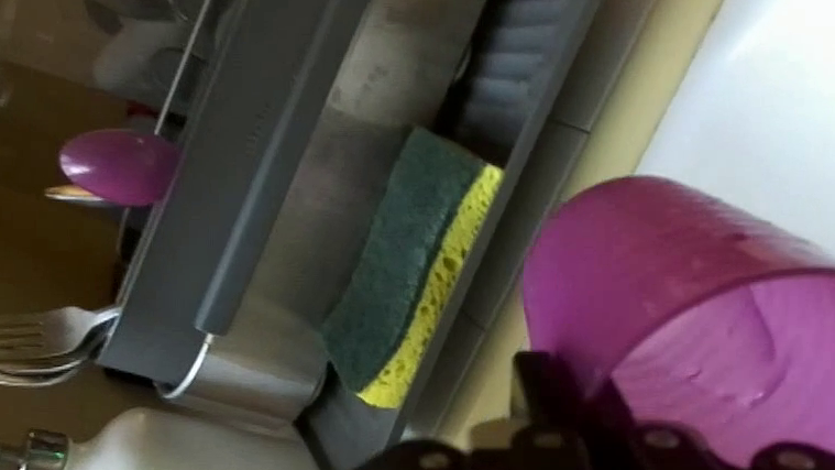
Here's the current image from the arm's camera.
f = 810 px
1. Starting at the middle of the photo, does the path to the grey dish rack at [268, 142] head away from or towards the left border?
towards
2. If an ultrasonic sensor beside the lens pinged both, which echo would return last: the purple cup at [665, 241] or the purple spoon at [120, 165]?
the purple spoon
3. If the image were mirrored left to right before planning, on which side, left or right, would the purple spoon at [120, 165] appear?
right
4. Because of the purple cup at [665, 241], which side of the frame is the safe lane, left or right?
left
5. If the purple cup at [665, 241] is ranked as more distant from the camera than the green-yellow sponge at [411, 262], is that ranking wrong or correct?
wrong
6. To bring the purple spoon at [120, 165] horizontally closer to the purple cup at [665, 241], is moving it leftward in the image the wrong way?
yes
